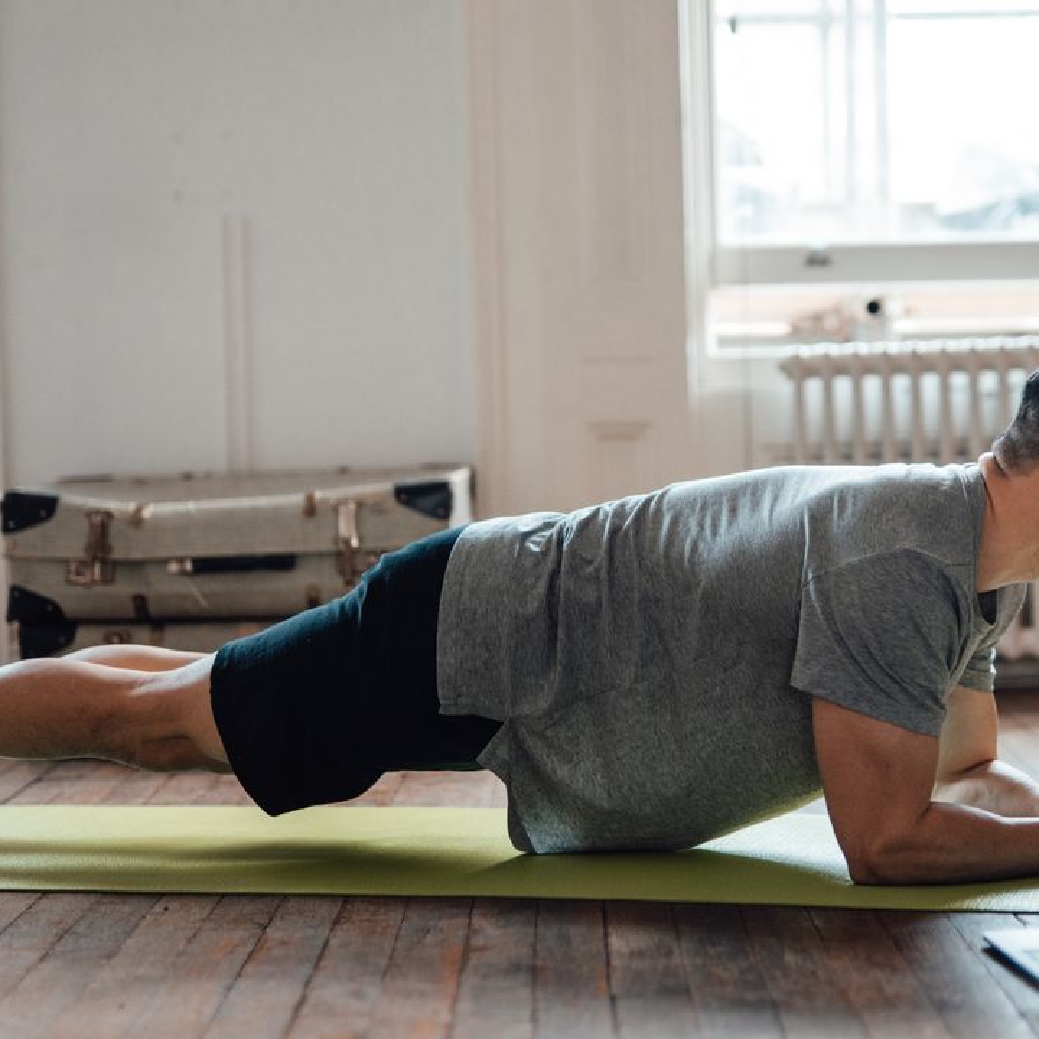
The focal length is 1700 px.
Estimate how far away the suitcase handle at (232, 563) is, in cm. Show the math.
Endpoints: (167, 566), (296, 562)
Actual size ≈ 23.5 cm
Size in the image = √((296 - 167)² + (566 - 562)²) = 129 px
Distance = focal length · actual size / size in the image = 1700 · 23.5 / 129 = 309.7 cm
